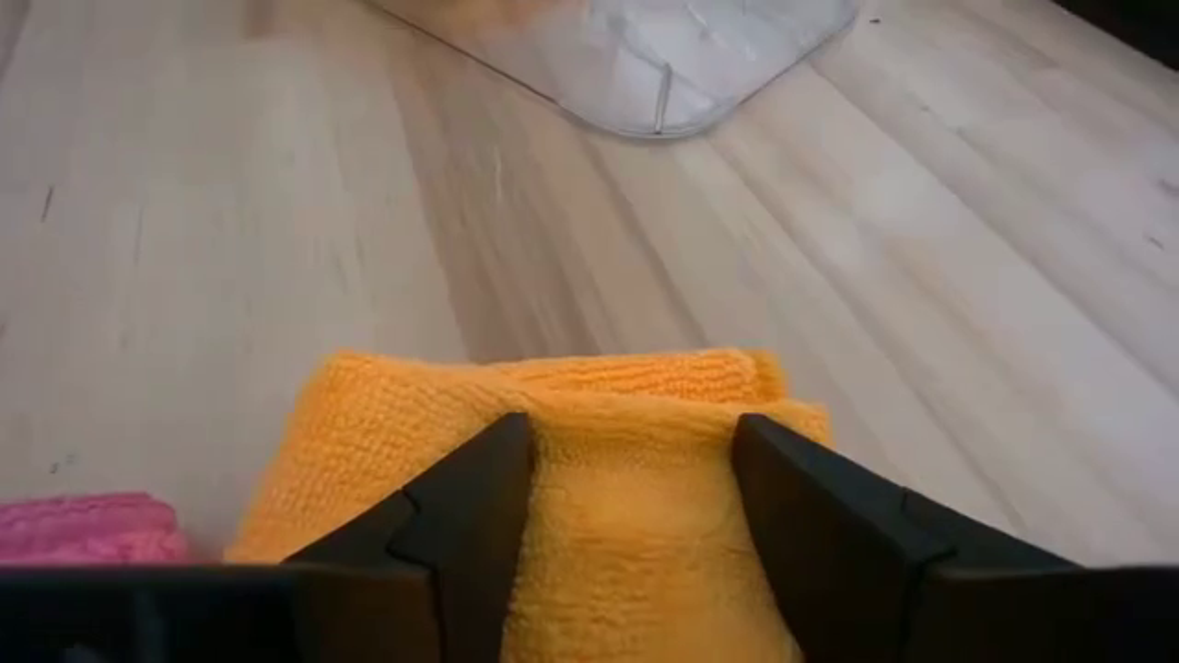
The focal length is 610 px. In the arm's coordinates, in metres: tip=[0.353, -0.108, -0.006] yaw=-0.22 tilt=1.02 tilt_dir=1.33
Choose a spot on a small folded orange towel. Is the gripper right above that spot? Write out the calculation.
Small folded orange towel: pixel (627, 551)
Going straight down, the gripper lands at: (643, 437)
Offset right in the image ≈ -0.004 m
Offset up in the image ≈ -0.020 m
Image right, in the arm's axes = (cos(yaw), sin(yaw)) = (cos(-0.22), sin(-0.22)) = (0.976, -0.218)
Image up, in the arm's axes = (-sin(yaw), cos(yaw)) = (0.218, 0.976)
Move = offset right * image right + offset up * image up = -0.004 * (0.976, -0.218) + (-0.020) * (0.218, 0.976) = (-0.008, -0.019) m
New position = tip + move = (0.353, -0.108) + (-0.008, -0.019) = (0.345, -0.127) m
Distance to move = sqrt((-0.008)^2 + (-0.019)^2) = 0.021 m
Lined up (within 0.02 m)? 0.021 >= 0.02, so no
